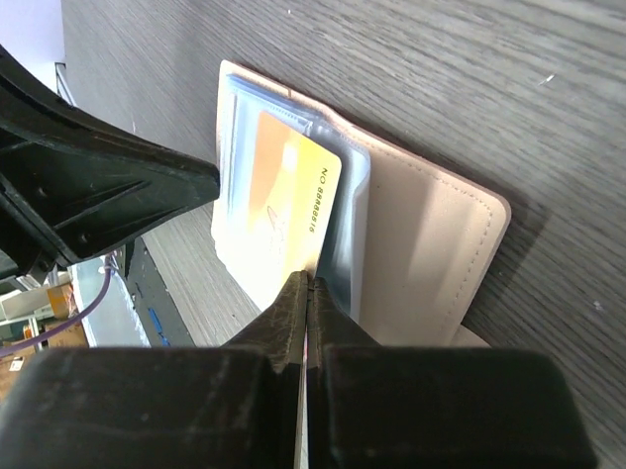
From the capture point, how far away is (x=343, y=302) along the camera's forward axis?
136 mm

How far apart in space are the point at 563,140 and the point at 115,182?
0.600 ft

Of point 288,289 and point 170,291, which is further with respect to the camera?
point 170,291

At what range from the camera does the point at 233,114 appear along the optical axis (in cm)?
17.9

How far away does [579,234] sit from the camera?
8.7 centimetres

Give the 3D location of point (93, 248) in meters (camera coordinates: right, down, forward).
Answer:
(-0.112, 0.007, 0.197)

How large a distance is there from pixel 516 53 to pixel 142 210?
178mm

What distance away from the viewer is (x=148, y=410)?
3.1 cm

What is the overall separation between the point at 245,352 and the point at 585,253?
0.280 ft

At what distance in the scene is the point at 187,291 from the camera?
0.990 feet

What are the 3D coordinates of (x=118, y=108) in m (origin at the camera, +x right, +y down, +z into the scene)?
(-0.189, -0.122, 0.374)

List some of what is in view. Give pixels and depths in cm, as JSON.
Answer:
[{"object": "card", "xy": [283, 196], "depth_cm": 15.3}]

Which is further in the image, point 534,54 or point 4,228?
point 4,228

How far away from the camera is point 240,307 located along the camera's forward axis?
0.233 m

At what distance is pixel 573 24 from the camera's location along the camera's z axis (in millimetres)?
82

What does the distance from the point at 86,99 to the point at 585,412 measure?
56.3 cm

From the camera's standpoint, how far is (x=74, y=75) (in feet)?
1.702

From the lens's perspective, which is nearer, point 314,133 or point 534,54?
point 534,54
